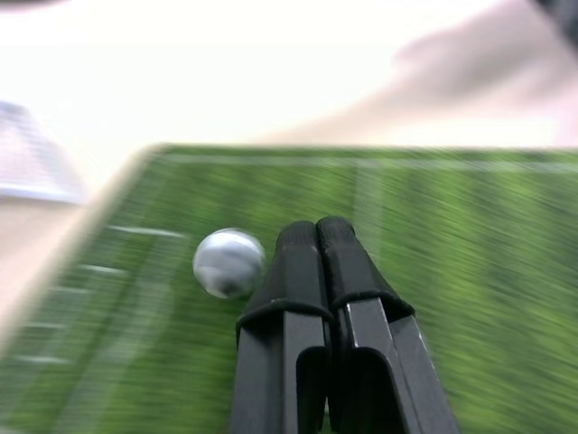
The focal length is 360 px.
The width across the soccer ball works out to 2.3 cm.
Measured from the camera, the soccer ball is 12.1 cm away.
